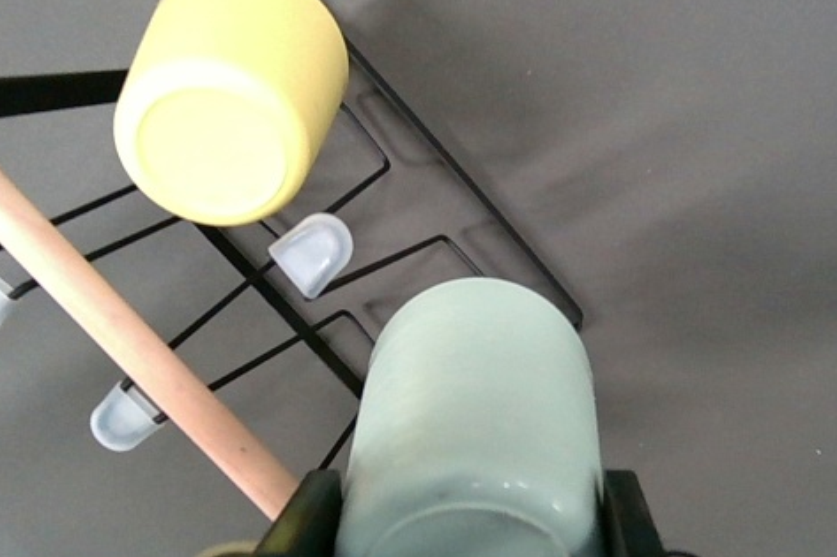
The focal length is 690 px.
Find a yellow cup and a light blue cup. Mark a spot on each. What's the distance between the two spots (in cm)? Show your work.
Yellow cup: at (227, 105), depth ≈ 20.0 cm
Light blue cup: at (468, 541), depth ≈ 12.2 cm
Gap across the image ≈ 12.3 cm
Depth gap = 20.0 - 12.2 = 7.8 cm
Distance = √(gap across the image² + depth gap²) = √(12.3² + 7.8²) = 14.6 cm
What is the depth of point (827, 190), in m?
0.333
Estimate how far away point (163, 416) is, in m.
0.225
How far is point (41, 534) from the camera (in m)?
0.458
